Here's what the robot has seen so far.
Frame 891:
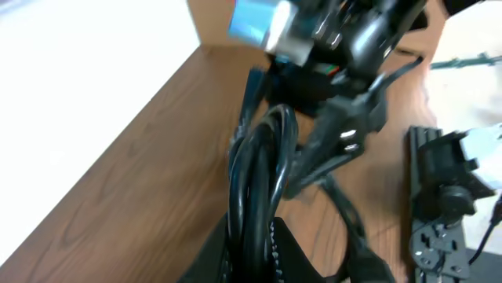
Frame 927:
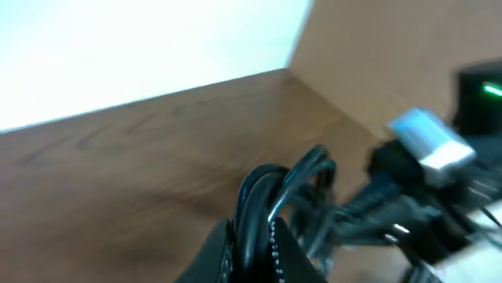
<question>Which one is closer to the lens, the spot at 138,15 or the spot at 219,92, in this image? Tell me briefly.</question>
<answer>Looks like the spot at 138,15.</answer>
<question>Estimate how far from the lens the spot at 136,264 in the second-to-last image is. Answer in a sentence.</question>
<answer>Its depth is about 0.470 metres.</answer>
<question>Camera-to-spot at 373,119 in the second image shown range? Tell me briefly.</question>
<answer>Somewhere near 0.897 metres.</answer>
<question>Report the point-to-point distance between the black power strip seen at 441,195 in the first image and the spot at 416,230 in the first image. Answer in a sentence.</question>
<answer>My estimate is 0.102 metres.</answer>
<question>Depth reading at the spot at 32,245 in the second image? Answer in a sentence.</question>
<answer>That's 0.397 metres.</answer>
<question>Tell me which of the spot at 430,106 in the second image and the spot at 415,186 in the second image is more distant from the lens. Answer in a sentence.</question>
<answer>I'd go with the spot at 430,106 in the second image.</answer>
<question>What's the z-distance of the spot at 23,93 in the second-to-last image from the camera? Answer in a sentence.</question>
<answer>It's roughly 0.509 metres from the lens.</answer>
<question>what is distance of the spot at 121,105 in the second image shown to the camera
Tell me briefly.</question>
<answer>About 0.668 metres from the camera.</answer>
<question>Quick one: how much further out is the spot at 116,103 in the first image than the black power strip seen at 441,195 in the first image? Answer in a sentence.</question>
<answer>The spot at 116,103 in the first image is farther by 0.379 metres.</answer>
